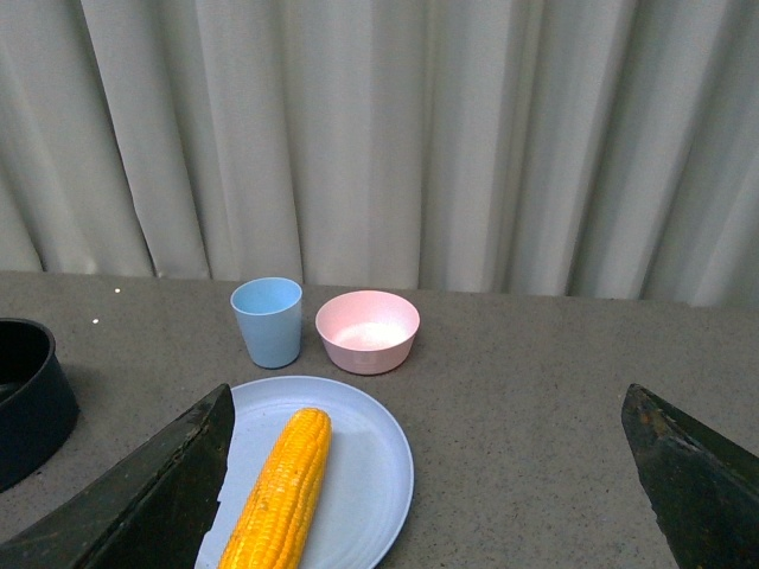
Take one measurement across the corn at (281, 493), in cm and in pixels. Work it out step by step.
Physical span ~ 4.7 cm
Edge pixels: (257, 483), (314, 508)
Apparent span = sqrt((314 - 257)**2 + (508 - 483)**2) = 62 px
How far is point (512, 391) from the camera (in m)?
0.51
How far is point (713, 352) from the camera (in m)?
0.56
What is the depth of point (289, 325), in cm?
51.3
